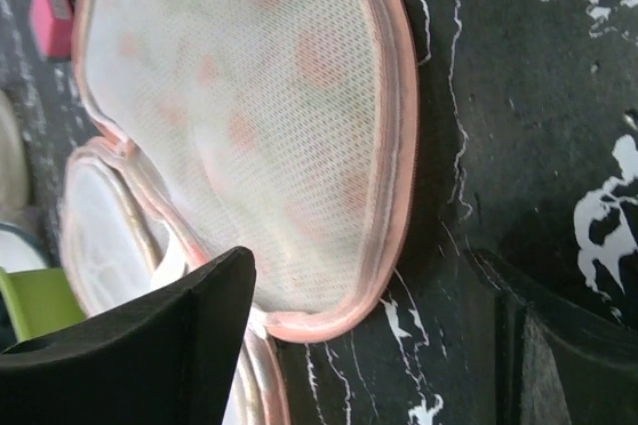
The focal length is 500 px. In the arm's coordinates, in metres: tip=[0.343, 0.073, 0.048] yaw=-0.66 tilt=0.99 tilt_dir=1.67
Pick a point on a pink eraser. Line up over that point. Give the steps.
Pink eraser: pixel (52, 16)
Going straight down, the gripper lands at: (403, 241)
Gap right in the image: about -0.363 m
Gap up in the image: about 0.103 m
Image right, in the arm's axes = (cos(yaw), sin(yaw)) = (cos(-0.66), sin(-0.66)) = (0.790, -0.613)
Image up, in the arm's axes = (-sin(yaw), cos(yaw)) = (0.613, 0.790)
Move = gap right * image right + gap up * image up = -0.363 * (0.790, -0.613) + 0.103 * (0.613, 0.790) = (-0.224, 0.304) m
Goal = tip + move = (0.343, 0.073) + (-0.224, 0.304) = (0.119, 0.377) m
Length of the move = sqrt((-0.224)^2 + 0.304^2) = 0.378 m
Already lined up (within 0.02 m)? 0.378 >= 0.02, so no
